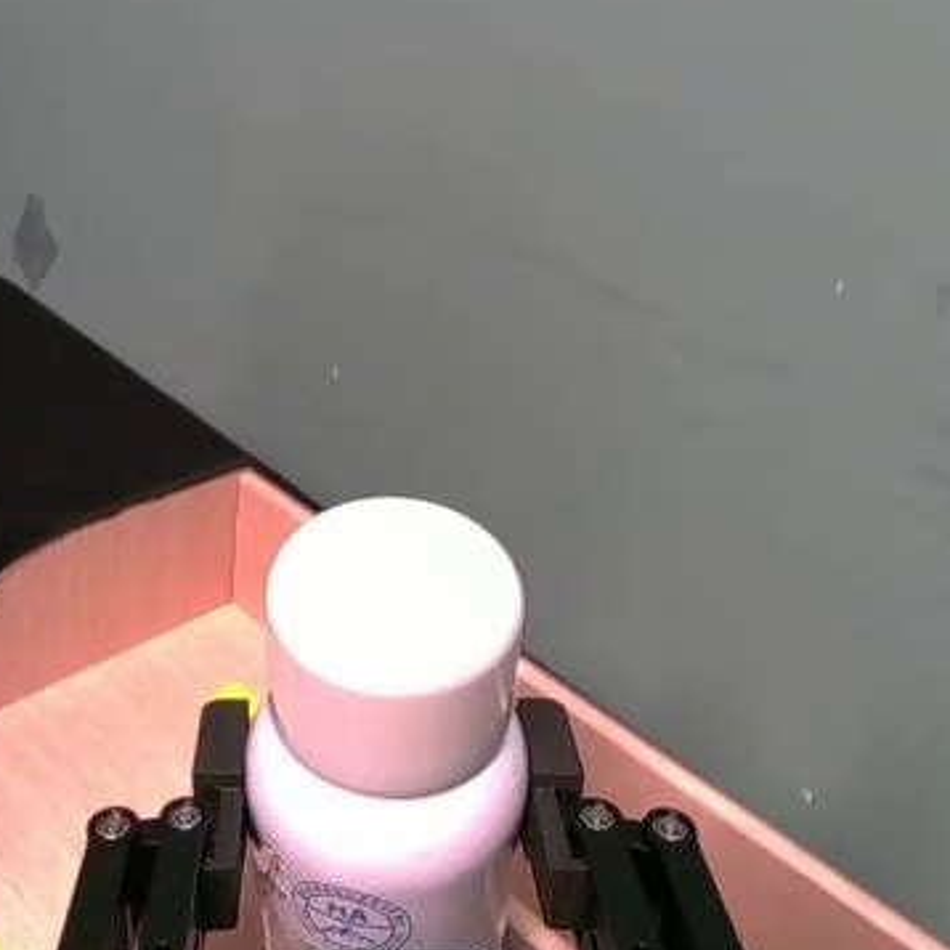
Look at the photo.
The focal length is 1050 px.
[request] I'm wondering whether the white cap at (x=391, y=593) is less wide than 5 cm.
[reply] yep
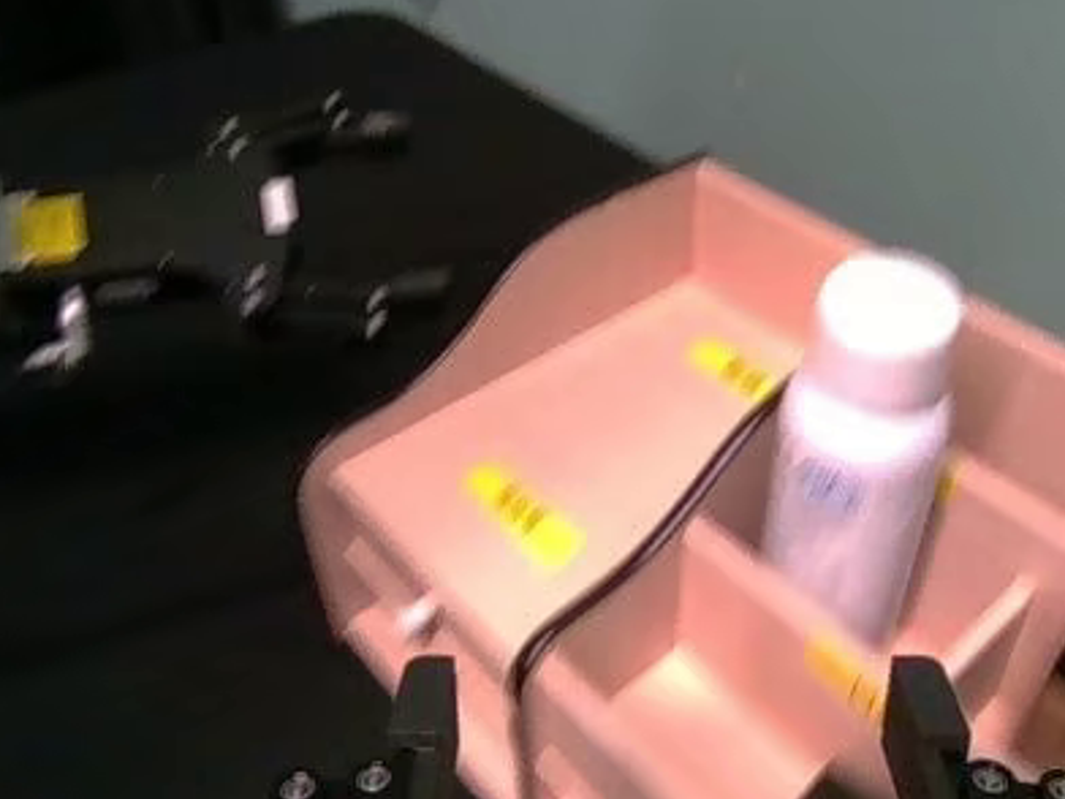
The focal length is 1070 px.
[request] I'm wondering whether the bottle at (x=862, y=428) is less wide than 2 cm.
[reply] nope
